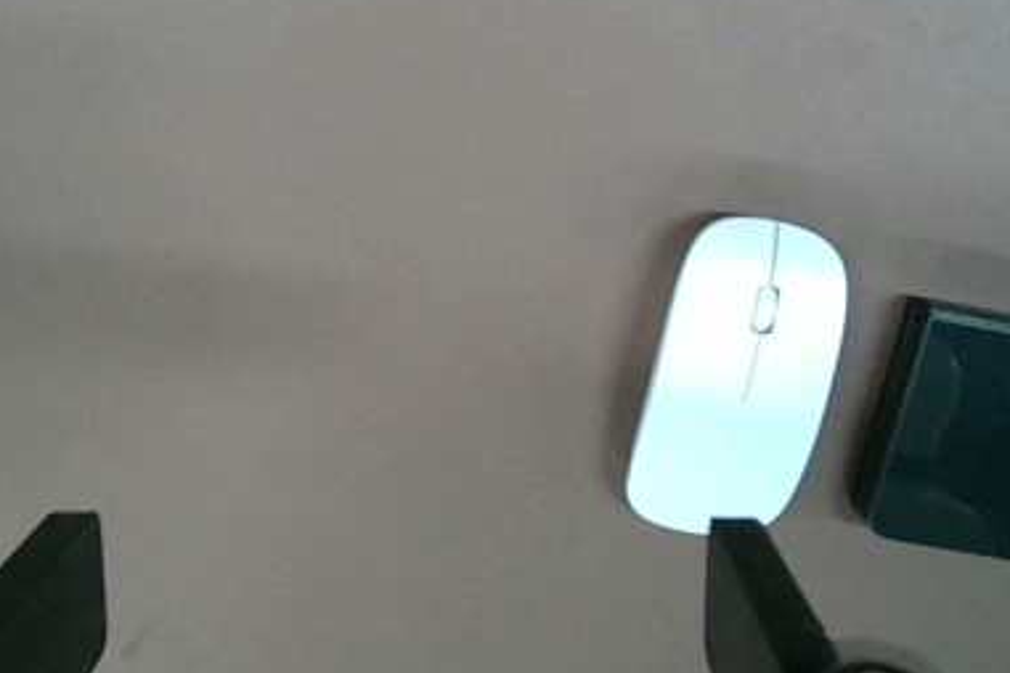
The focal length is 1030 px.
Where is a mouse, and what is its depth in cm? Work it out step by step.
Position in the image: (746, 353)
Edges: (702, 533), (780, 222)
Apparent span = √((780 − 702)² + (533 − 222)²) = 321 px
True span ≈ 10.8 cm
Depth = focal length × true span ÷ apparent span = 1030 × 10.8 ÷ 321 = 34.7 cm
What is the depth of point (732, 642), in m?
0.138
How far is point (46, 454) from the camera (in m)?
0.349
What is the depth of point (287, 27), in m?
0.324
